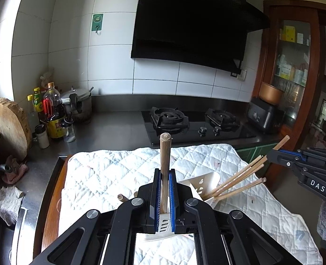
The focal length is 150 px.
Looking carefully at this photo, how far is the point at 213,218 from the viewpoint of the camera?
6.4 cm

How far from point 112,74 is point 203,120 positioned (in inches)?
28.66

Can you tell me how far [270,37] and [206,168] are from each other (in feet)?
4.675

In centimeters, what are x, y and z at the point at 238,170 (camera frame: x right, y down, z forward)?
(31.5, 15.5, 53.4)

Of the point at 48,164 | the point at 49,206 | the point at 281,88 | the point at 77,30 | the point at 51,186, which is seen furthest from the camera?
the point at 281,88

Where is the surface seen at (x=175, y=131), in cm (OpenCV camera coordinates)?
(7.5, -0.8, 83.7)

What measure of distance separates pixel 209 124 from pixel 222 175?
526 mm

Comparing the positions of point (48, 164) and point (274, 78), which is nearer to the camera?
point (48, 164)

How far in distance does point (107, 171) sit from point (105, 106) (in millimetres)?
637

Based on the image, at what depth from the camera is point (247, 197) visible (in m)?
0.406

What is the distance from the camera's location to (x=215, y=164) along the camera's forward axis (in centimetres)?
55.5

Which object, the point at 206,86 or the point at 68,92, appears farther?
the point at 206,86

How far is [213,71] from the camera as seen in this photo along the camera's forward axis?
107.3 centimetres

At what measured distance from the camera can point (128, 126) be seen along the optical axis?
0.826 m

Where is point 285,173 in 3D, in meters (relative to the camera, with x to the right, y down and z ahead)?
(1.136, 0.374, 0.954)

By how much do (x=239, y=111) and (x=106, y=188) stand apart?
136.4 cm

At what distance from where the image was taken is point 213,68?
1064 mm

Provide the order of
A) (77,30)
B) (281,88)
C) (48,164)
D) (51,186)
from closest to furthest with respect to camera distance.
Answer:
1. (51,186)
2. (48,164)
3. (77,30)
4. (281,88)

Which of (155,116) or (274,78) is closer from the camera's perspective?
(155,116)

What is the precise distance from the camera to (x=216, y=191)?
0.296m

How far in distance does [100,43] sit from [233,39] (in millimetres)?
981

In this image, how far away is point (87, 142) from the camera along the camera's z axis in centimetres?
63.6

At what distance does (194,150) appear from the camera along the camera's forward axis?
2.082ft
